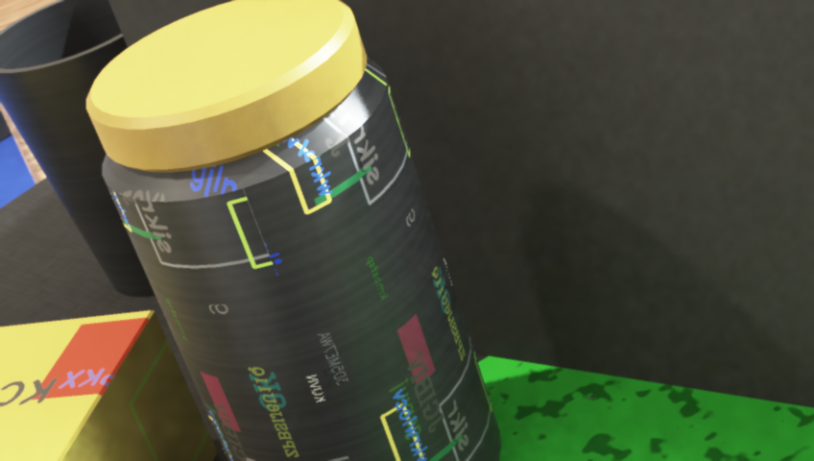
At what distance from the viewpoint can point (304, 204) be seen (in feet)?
1.138

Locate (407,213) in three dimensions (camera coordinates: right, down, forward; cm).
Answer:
(0.0, -0.4, 37.1)

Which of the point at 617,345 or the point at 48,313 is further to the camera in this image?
the point at 48,313

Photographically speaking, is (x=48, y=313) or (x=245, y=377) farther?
(x=48, y=313)

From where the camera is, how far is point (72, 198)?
0.548 meters

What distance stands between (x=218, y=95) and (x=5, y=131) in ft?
7.801

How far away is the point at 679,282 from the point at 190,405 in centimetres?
15.4

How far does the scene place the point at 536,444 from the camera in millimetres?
428

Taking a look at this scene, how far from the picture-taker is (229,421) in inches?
15.21

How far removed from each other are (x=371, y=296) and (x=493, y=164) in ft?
0.248

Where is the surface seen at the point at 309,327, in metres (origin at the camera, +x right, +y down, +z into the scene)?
(-0.024, 0.024, 0.361)

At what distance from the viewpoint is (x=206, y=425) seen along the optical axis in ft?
1.587

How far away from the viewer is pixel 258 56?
0.353 m

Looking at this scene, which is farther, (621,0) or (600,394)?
(600,394)

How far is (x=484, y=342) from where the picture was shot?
0.469 metres

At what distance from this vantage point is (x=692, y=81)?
36.8cm

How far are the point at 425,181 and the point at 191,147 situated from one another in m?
0.116
